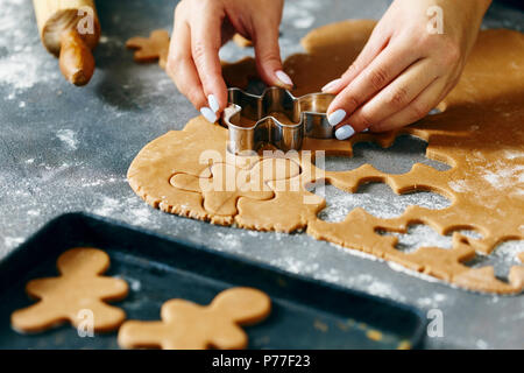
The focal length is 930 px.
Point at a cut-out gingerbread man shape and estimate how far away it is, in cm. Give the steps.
Location: (199, 323)
Endpoints: (119, 340), (270, 307)
Span in the image = sqrt((270 - 119)**2 + (340 - 307)**2) = 155 px
Physical span ~ 8.9 cm
Distance from the camera = focal length * physical span / span in the image = 930 * 8.9 / 155 = 53.4 cm
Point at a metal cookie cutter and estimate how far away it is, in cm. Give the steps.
Location: (271, 125)
Endpoints: (222, 122), (326, 115)
Span in the image = sqrt((326 - 222)**2 + (122 - 115)**2) = 104 px
Physical span ~ 7.4 cm
Distance from the camera = focal length * physical span / span in the image = 930 * 7.4 / 104 = 66.2 cm
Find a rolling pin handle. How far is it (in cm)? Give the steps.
Location: (76, 58)
Endpoints: (69, 30), (82, 84)
Span in the image = sqrt((82 - 69)**2 + (84 - 30)**2) = 56 px
Physical span ~ 4.2 cm
Distance from the camera = focal length * physical span / span in the image = 930 * 4.2 / 56 = 69.8 cm
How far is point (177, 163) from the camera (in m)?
0.632
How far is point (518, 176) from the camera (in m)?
0.625
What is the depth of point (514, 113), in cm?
68.7
